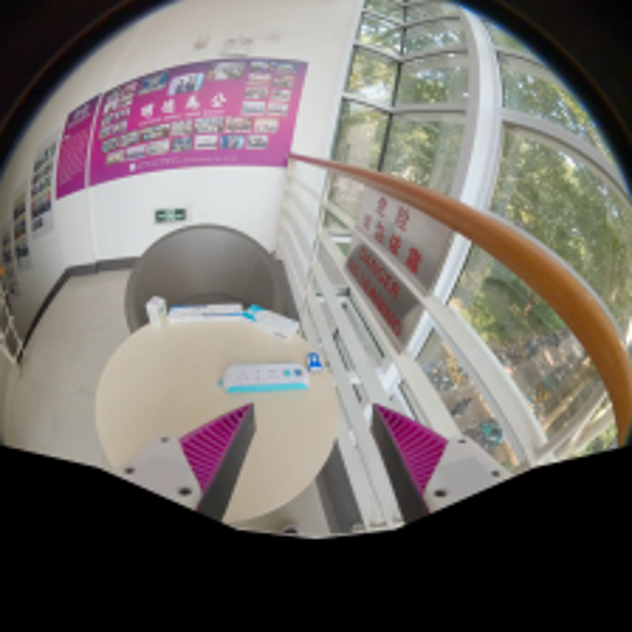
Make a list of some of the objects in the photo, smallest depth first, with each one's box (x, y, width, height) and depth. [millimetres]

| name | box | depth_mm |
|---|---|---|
| white power strip | [223, 364, 87, 28] | 512 |
| small white bottle | [147, 296, 19, 31] | 576 |
| small blue object | [308, 353, 14, 19] | 601 |
| gray chair | [124, 226, 164, 104] | 1178 |
| green exit sign | [155, 209, 31, 14] | 1941 |

